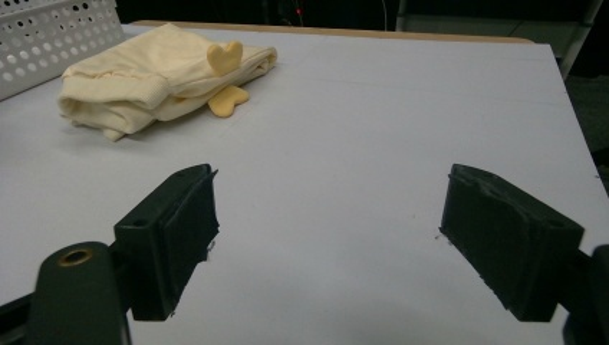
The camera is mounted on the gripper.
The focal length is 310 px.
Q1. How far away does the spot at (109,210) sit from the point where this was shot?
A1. 21.4 centimeters

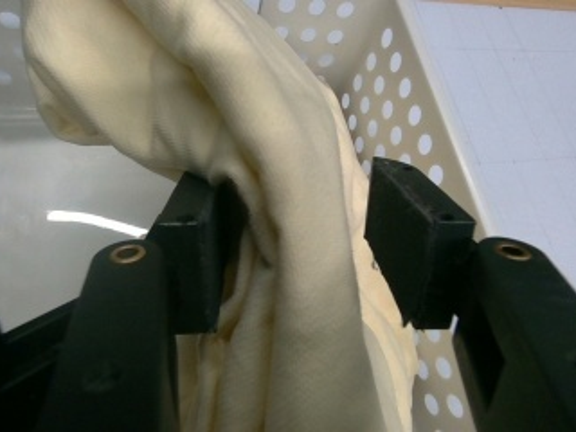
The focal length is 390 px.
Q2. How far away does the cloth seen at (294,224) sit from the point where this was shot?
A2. 8.3 centimeters

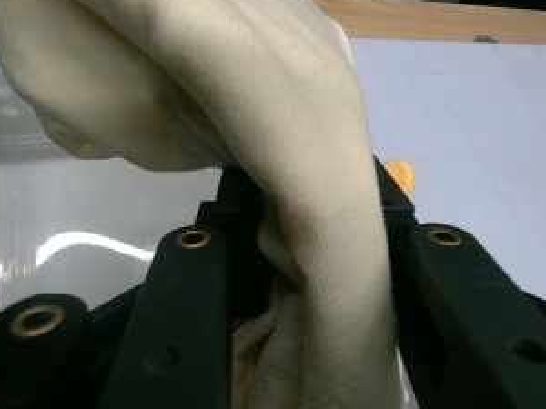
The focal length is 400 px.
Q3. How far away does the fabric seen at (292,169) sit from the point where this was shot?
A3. 7.7 centimeters

